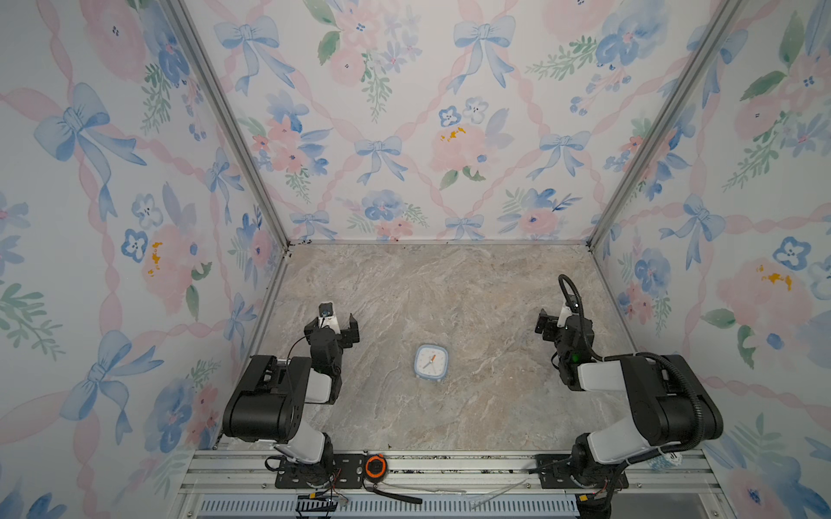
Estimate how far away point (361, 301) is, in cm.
107.2
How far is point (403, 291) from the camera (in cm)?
109.7
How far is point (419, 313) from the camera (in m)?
1.042
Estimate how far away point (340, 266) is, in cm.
116.3
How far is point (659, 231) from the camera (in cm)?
93.7
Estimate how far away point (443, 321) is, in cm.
102.5
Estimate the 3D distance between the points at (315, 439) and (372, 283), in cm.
56.0
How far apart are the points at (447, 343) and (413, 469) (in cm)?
34.4
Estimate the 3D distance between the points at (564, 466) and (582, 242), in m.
0.823
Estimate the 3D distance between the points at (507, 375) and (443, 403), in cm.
20.0
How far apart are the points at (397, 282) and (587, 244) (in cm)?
75.9
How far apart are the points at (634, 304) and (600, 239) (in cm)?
29.0
